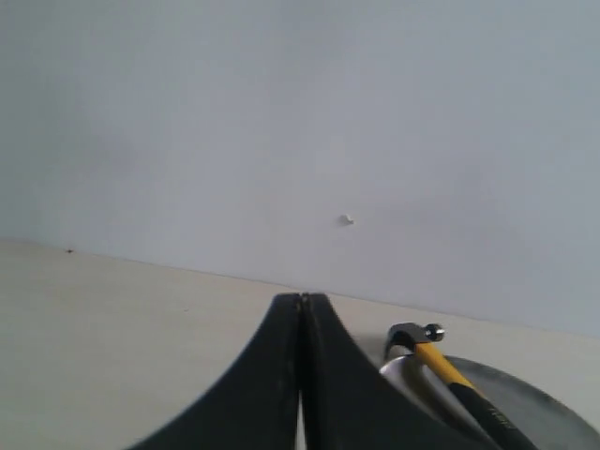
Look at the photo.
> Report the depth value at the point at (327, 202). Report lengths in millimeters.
681 millimeters.
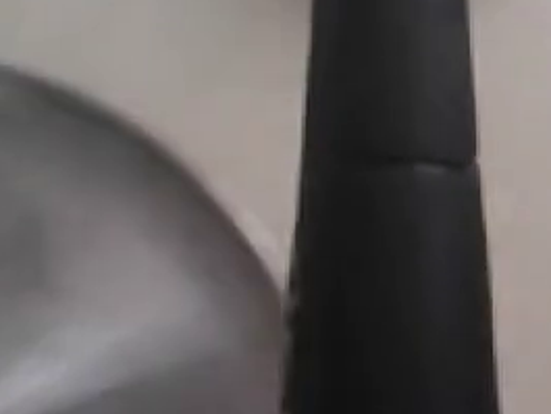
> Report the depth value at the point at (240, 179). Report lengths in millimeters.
349 millimeters.
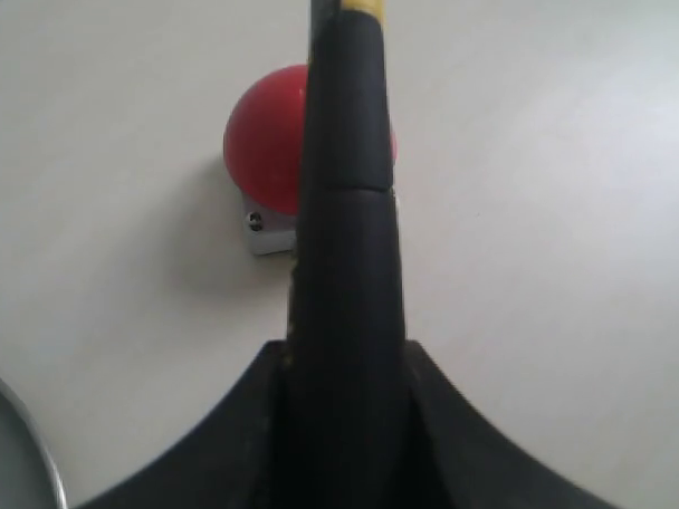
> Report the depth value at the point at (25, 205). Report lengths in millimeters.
320 millimeters.
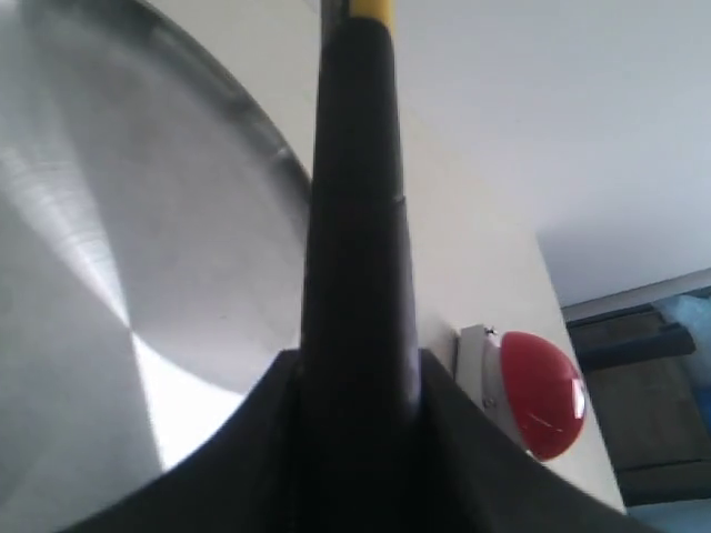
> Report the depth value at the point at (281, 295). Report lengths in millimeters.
262 millimeters.
